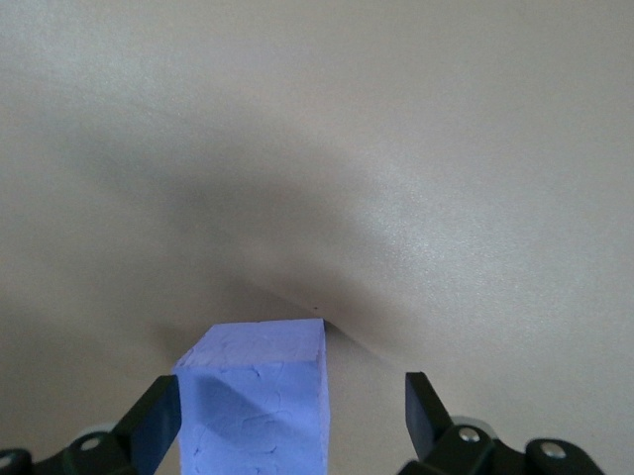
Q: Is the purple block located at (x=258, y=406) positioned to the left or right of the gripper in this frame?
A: Left.
